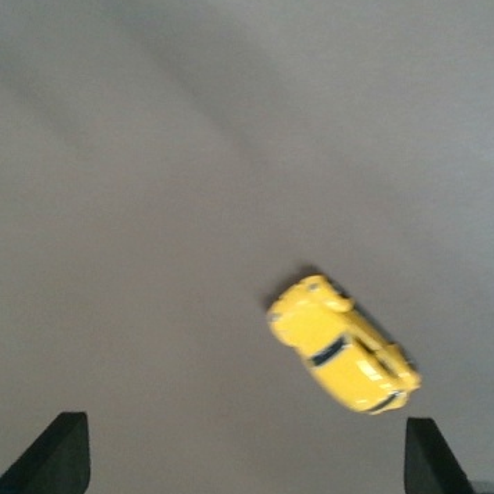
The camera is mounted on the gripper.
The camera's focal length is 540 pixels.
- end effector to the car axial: 151 mm
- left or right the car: right
